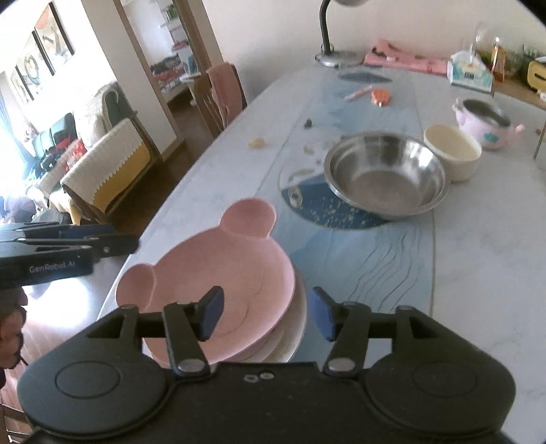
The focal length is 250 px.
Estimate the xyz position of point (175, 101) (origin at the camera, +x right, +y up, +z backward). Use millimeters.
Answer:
(-1318, 1878, -3115)

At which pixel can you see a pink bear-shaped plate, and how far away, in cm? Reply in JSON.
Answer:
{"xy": [221, 269], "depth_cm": 31.5}

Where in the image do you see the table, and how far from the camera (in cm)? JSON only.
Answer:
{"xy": [478, 273], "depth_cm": 24.6}

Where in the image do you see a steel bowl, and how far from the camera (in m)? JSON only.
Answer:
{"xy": [386, 174], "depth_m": 0.388}

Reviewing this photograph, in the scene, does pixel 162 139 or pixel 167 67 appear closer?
pixel 162 139

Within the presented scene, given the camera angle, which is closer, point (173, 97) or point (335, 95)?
point (335, 95)

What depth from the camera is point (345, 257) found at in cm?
32.0

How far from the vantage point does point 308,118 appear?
56.2 cm

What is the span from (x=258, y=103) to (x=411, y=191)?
52.5 centimetres

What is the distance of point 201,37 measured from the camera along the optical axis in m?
2.125

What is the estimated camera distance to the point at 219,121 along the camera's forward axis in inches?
45.53

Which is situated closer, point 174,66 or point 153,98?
point 153,98

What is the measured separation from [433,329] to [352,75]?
2.892 feet

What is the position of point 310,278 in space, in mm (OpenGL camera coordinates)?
(53, -56, -314)

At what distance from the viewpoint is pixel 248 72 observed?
1205 mm

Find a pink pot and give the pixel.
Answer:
[484, 119]

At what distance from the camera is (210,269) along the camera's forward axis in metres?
0.317

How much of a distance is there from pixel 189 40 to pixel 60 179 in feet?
6.553

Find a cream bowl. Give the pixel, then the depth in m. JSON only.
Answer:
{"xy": [451, 149], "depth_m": 0.361}

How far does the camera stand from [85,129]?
1.570 m

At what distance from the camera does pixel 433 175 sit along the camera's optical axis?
31.8 centimetres

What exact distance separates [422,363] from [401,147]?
0.404 m
